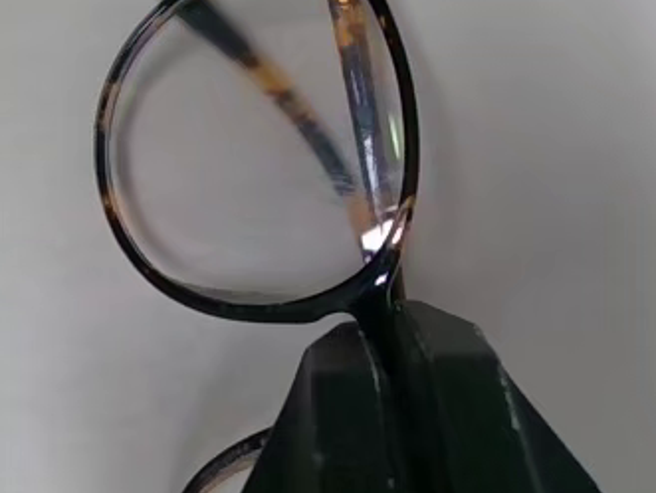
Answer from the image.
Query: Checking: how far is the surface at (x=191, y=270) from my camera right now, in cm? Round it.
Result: 12 centimeters.
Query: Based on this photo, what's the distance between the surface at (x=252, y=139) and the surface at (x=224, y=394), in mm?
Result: 39 millimeters.
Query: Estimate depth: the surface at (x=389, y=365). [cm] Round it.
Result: 8 centimeters.
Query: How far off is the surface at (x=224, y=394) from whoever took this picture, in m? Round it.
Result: 0.11 meters.
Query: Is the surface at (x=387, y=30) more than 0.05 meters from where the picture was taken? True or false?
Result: True.
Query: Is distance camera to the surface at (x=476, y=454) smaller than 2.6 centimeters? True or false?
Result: False.
